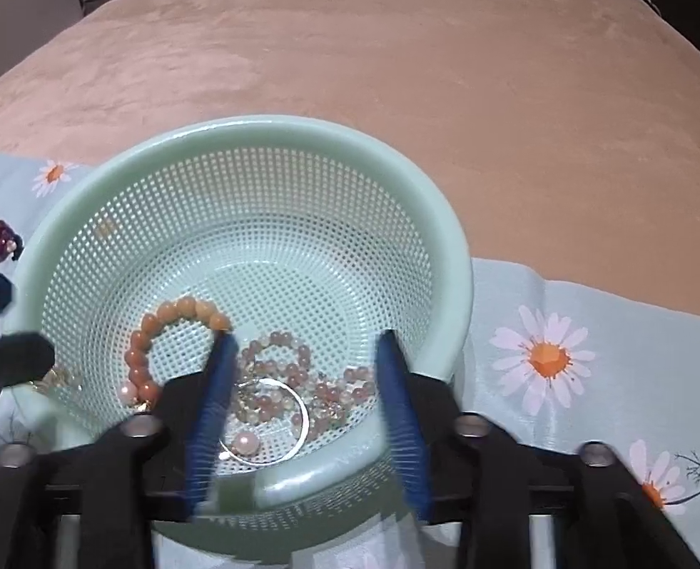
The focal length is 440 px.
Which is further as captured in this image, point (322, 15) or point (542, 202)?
point (322, 15)

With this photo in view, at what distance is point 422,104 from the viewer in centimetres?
38.9

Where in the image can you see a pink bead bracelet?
(300, 366)

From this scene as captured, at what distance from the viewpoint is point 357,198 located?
0.790ft

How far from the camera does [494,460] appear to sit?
0.073m

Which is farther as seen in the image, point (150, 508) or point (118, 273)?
point (118, 273)

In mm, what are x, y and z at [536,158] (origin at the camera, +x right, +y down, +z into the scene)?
(158, -100, 331)

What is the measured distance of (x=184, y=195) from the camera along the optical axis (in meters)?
0.251

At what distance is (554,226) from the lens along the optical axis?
0.282m

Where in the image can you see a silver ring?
(275, 420)

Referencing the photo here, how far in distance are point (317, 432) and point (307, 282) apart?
3.70 inches

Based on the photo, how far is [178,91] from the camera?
1.387 feet

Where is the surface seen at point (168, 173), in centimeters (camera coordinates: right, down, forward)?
(-10.6, -6.5, 23.7)

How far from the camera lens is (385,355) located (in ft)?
0.378

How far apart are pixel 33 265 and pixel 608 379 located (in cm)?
29.8

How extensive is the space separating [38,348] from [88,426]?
0.207 feet

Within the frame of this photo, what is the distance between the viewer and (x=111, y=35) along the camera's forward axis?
0.644 m

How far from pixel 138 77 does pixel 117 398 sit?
44.7 centimetres

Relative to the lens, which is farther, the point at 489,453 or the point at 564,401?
the point at 564,401
